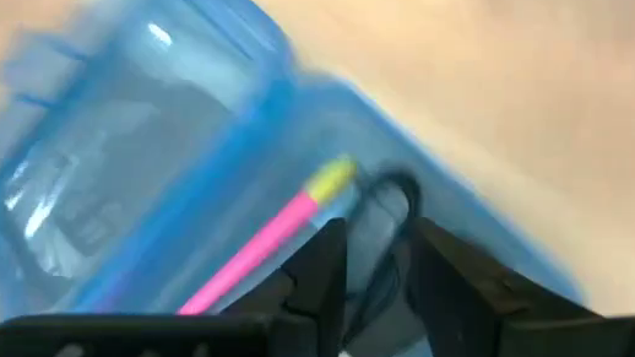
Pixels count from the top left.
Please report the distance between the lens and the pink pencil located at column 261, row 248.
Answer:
18.8 cm
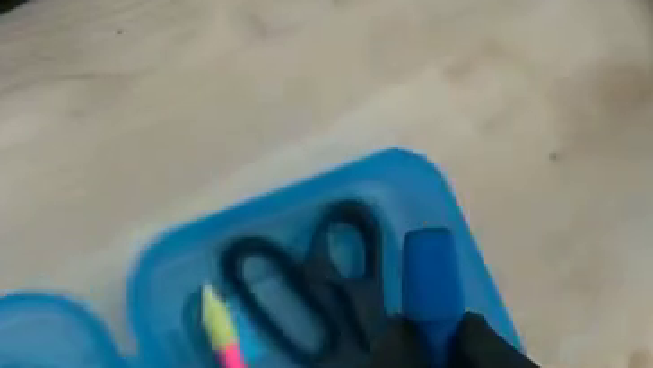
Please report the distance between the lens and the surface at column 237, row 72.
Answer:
26.9 cm
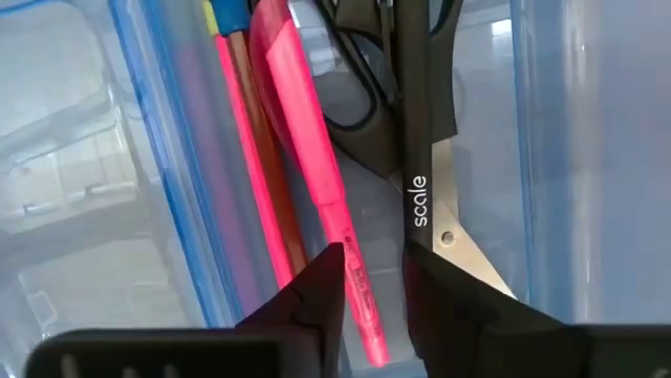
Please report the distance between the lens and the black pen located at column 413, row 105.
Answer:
10.9 cm
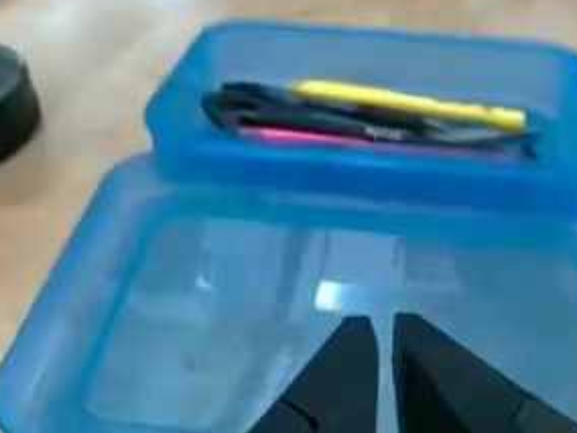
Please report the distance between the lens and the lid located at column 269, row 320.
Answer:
25.9 cm
